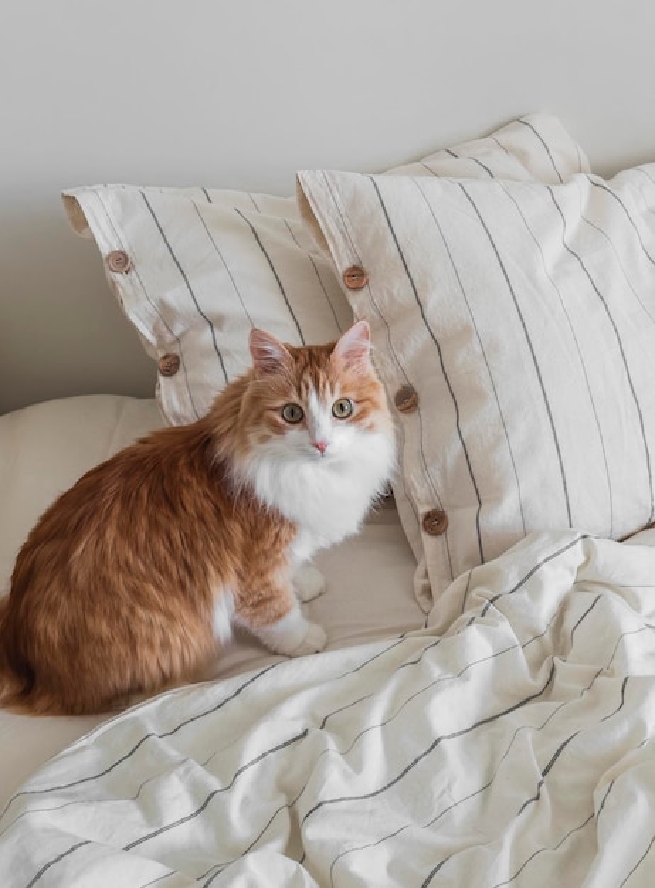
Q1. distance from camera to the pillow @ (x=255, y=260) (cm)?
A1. About 169.1cm.

